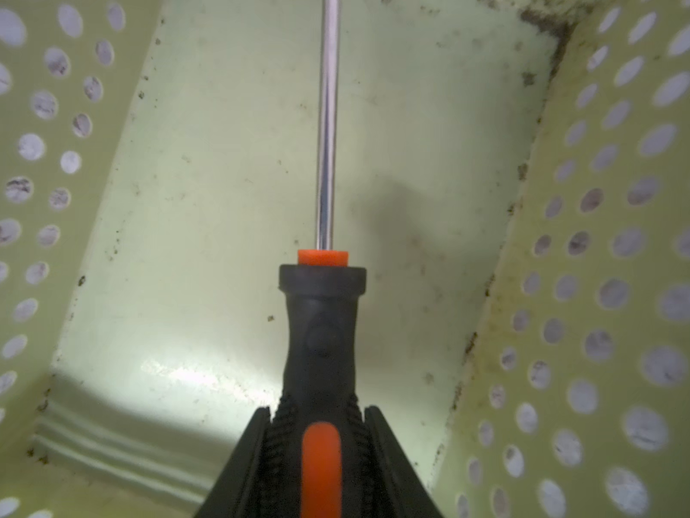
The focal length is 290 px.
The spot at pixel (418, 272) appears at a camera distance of 14 centimetres.
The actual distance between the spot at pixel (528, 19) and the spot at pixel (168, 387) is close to 24 centimetres.
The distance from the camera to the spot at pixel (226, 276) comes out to 13 centimetres.
